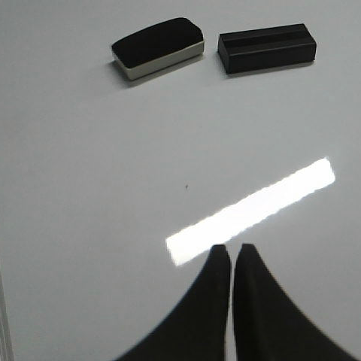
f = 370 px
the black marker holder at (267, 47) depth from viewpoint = 48.1 centimetres.
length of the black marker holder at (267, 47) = 12.7 centimetres.
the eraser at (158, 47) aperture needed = 5.9 centimetres.
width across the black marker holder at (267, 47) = 5.4 centimetres.
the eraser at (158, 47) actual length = 11.7 centimetres.
